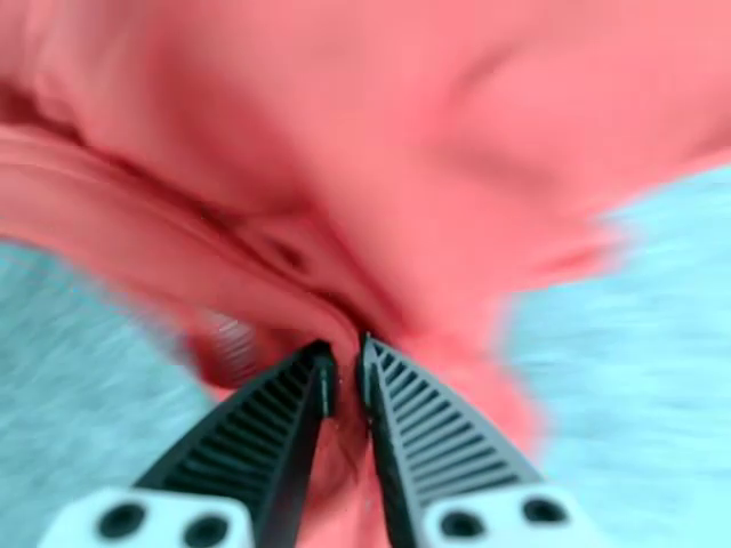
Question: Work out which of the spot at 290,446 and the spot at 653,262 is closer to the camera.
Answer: the spot at 290,446

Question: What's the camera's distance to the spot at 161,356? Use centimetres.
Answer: around 17.2 cm

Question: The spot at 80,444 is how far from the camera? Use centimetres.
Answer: around 17.0 cm

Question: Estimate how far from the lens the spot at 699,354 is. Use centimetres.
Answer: around 18.1 cm

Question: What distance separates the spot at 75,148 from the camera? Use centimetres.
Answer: around 15.9 cm

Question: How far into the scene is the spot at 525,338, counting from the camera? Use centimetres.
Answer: around 17.7 cm

